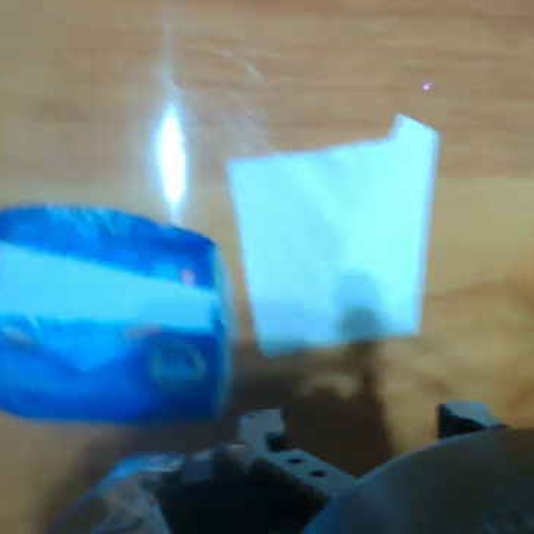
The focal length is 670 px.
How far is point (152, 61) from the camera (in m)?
0.40
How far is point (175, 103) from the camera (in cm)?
39.8
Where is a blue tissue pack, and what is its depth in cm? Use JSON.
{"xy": [89, 321], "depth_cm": 35.6}
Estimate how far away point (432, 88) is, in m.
0.41
